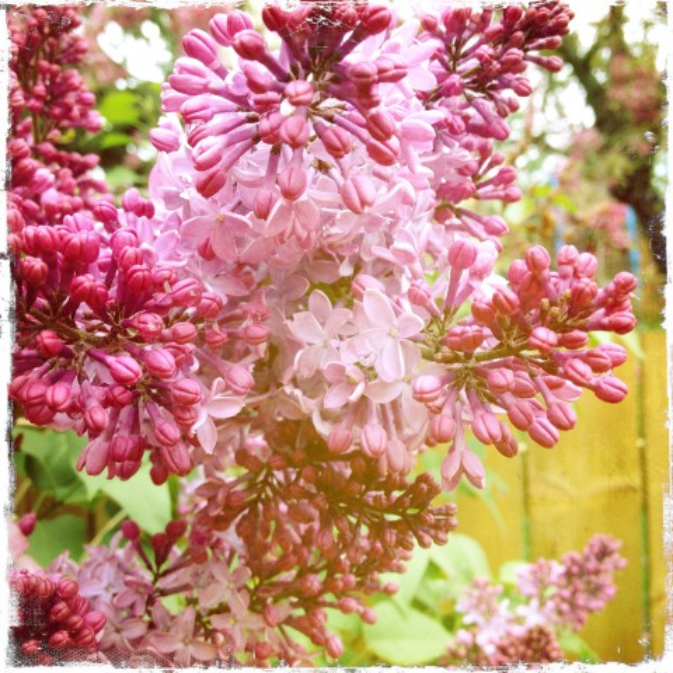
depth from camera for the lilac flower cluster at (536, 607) approx. 0.681 m
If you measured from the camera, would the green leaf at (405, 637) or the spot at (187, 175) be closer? the spot at (187, 175)
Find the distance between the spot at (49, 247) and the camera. approx. 0.419 m
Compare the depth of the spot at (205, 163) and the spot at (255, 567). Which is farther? the spot at (255, 567)
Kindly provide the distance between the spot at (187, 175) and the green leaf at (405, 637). approx. 0.292 m
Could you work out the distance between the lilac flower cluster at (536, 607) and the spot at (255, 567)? approx. 0.245 m
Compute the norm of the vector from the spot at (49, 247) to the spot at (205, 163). approx. 0.062 m
